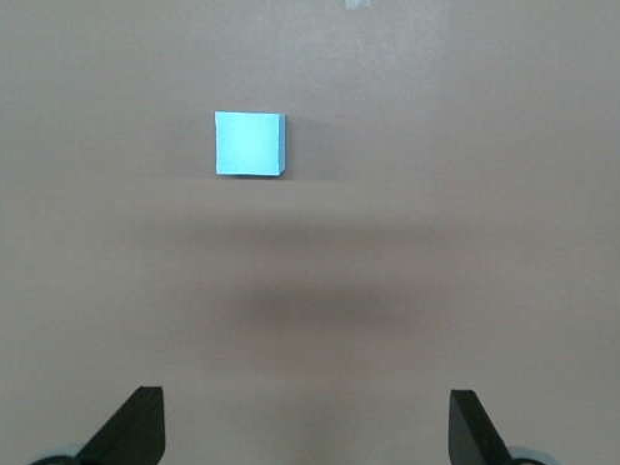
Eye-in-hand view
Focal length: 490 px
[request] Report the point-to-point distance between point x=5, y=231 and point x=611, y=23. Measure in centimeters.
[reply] My estimate is 69.3 centimetres.
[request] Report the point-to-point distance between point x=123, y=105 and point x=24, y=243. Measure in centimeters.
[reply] My estimate is 19.6 centimetres.
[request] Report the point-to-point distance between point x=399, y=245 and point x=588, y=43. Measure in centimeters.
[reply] My estimate is 29.2 centimetres.
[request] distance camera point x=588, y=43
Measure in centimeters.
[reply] About 48.0 centimetres from the camera.
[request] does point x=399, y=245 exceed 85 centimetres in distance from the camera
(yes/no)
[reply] no
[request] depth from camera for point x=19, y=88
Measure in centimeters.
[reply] It's about 51.7 centimetres away.
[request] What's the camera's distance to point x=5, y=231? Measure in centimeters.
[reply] I'd say 55.8 centimetres.
